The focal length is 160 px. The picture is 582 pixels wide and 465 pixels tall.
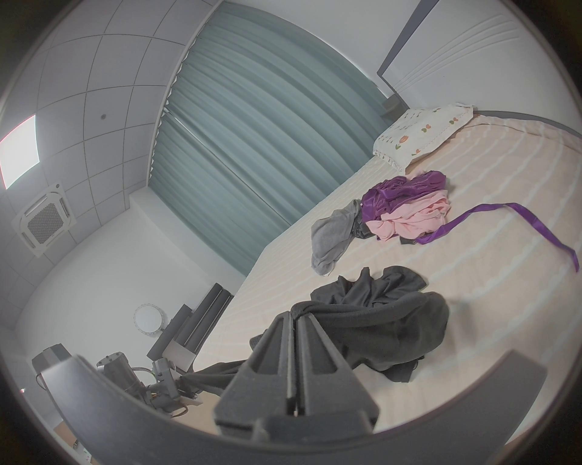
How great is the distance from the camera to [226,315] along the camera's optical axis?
1079 mm

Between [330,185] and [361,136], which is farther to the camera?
[330,185]

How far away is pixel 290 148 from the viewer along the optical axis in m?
1.50

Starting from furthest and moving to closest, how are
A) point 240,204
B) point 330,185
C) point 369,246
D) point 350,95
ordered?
1. point 240,204
2. point 330,185
3. point 350,95
4. point 369,246

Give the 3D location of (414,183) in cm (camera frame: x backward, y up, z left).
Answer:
(-32.2, 12.5, -31.1)

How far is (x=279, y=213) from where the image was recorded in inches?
77.21

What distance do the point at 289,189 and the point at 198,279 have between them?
2.40m

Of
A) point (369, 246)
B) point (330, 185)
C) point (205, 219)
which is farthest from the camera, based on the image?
point (205, 219)

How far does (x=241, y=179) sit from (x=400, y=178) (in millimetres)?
1777

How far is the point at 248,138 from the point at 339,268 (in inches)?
65.72

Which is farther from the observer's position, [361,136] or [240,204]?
[240,204]

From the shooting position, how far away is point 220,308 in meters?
2.39

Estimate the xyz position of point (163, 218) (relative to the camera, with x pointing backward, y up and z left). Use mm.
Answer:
(-2403, 263, 2350)

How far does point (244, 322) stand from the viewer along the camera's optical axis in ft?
2.46

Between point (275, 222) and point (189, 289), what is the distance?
2.05 metres

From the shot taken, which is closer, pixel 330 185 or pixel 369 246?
pixel 369 246

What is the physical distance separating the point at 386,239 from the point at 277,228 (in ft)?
5.77

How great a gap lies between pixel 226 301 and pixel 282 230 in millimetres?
1666

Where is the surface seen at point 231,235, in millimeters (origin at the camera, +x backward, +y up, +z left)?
(-2426, -40, 961)

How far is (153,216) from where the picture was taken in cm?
228.5

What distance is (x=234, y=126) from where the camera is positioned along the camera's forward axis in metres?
1.48

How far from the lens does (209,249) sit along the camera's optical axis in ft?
9.04

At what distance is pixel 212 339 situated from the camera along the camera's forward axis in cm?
91.5
